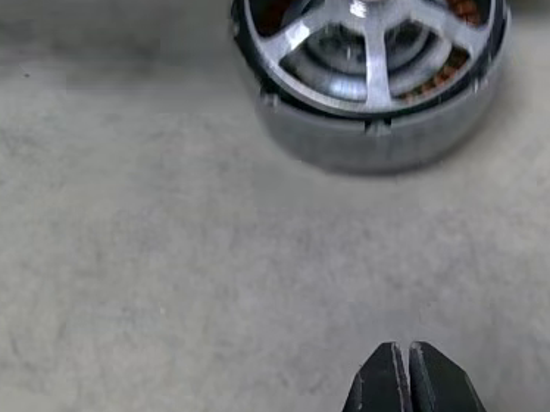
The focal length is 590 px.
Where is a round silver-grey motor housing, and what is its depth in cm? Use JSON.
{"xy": [372, 27], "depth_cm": 14.6}
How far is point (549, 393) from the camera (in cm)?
12.6
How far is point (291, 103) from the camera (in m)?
0.143
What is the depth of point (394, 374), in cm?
8.9
